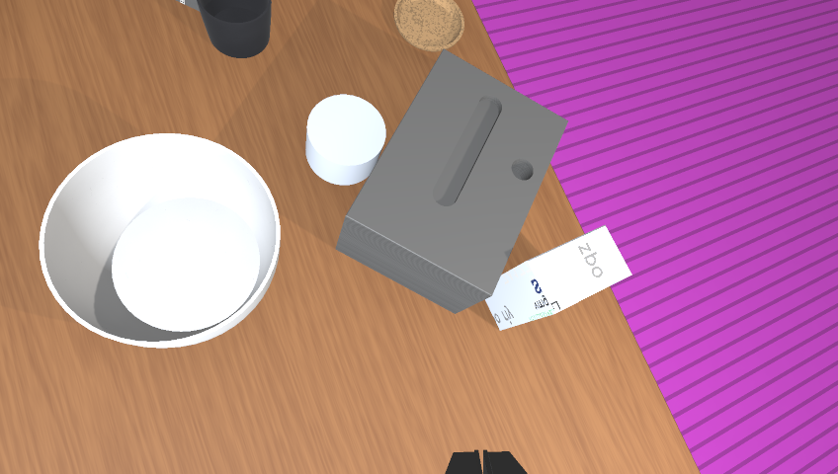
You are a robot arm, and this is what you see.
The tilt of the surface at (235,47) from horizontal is 85 degrees.
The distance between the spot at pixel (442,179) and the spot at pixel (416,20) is 194 mm.
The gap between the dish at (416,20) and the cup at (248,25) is 104 mm.
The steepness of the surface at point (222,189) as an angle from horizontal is 72 degrees.
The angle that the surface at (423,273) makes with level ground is 90 degrees.
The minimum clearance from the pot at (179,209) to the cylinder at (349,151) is 52 mm.
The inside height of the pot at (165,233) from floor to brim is 69 mm.
